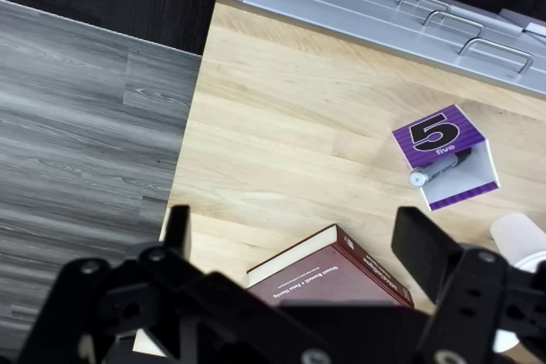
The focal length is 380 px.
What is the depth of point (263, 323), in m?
0.081
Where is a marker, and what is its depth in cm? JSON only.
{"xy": [427, 173], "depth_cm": 42.0}
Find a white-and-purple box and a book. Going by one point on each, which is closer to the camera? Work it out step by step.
White-and-purple box: at (440, 134), depth ~ 44.8 cm
Book: at (324, 270), depth ~ 61.8 cm
Comparison: 44.8 < 61.8
Closer to the camera: white-and-purple box
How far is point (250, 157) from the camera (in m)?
0.538
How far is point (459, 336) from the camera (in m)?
0.076
